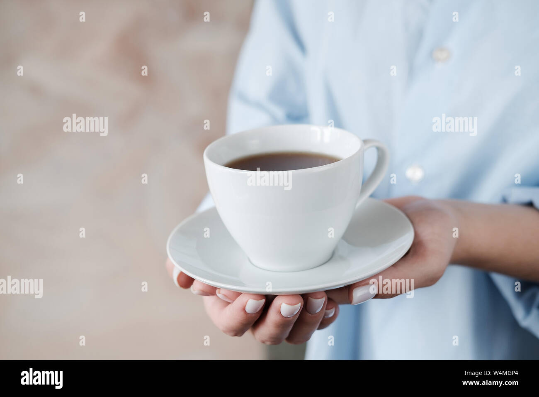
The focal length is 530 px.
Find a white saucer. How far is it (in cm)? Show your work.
Location: (345, 265)
Opposite edges: (173, 260), (410, 243)
Size in pixels = sqrt((410 - 173)^2 + (260 - 243)^2) = 238 px
Actual size: about 14.9 cm
Distance = focal length * actual size / size in pixels = 530 * 14.9 / 238 = 33.2 cm
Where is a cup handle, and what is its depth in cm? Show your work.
Location: (377, 170)
Opposite edges: (356, 207), (381, 142)
Size in pixels = sqrt((381 - 356)^2 + (207 - 142)^2) = 70 px
Actual size: about 4.8 cm
Distance = focal length * actual size / size in pixels = 530 * 4.8 / 70 = 36.3 cm
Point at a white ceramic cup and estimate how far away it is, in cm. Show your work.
Location: (292, 194)
Opposite edges: (200, 231), (386, 168)
Size in pixels = sqrt((386 - 200)^2 + (231 - 168)^2) = 196 px
Actual size: about 11.8 cm
Distance = focal length * actual size / size in pixels = 530 * 11.8 / 196 = 31.9 cm
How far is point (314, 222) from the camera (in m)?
0.315
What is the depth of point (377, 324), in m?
0.442
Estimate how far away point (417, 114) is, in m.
0.410
